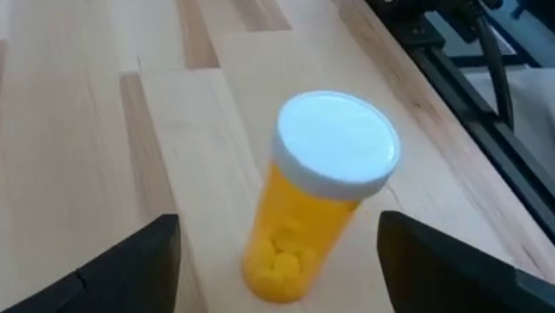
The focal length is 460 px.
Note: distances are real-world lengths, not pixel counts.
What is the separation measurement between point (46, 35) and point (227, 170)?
0.105m

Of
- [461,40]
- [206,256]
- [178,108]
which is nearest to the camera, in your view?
[206,256]

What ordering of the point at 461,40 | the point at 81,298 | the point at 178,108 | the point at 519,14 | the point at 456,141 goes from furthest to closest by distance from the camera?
1. the point at 519,14
2. the point at 461,40
3. the point at 456,141
4. the point at 178,108
5. the point at 81,298

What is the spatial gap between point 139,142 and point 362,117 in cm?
9.4

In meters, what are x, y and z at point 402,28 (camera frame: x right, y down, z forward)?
(0.065, -0.067, 0.244)

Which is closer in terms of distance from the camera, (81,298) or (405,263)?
(81,298)

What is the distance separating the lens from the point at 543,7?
2190mm

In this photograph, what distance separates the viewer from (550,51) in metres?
2.061

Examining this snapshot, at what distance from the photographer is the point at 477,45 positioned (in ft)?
0.763

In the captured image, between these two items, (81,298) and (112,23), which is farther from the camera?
(112,23)

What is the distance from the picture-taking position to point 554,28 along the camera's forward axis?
2146 millimetres

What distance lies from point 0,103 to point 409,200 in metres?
0.157

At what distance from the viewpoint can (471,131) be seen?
0.208 metres

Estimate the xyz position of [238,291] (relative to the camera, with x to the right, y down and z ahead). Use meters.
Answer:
(-0.012, 0.040, 0.135)

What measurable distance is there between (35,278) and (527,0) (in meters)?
2.589

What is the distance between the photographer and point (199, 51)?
205 millimetres

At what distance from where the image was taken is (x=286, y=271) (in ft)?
0.405

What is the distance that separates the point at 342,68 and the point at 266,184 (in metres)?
0.127

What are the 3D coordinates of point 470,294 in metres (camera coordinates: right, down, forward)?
(0.030, 0.021, 0.073)

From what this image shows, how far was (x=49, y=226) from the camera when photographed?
134 mm

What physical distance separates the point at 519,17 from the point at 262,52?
2378 millimetres

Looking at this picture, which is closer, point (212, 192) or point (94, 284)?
point (94, 284)

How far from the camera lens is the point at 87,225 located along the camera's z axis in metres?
0.137
